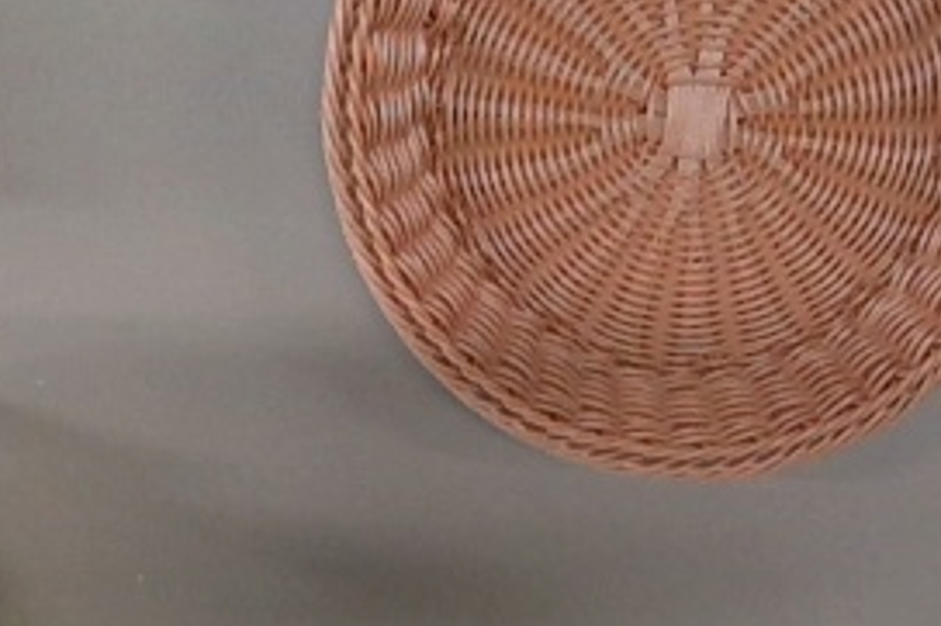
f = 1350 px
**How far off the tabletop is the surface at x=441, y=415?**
About 0.0 cm

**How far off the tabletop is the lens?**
About 59.6 cm

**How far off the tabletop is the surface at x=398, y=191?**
About 2.7 cm

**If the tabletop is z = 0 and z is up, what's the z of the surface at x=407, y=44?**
About 2.1 cm

